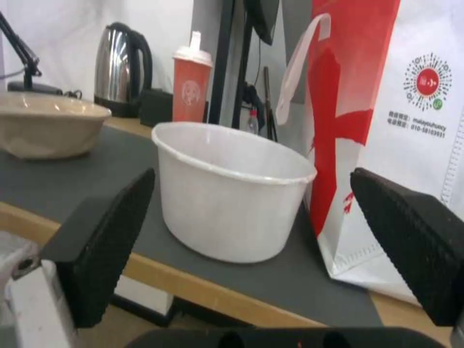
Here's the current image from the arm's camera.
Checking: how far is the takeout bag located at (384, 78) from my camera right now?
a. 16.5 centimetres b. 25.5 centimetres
b.
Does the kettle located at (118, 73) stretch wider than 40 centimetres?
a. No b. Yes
a.
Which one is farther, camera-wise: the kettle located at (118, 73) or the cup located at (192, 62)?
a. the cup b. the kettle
b.
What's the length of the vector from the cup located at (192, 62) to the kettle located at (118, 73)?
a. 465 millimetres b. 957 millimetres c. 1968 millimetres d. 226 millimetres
a.
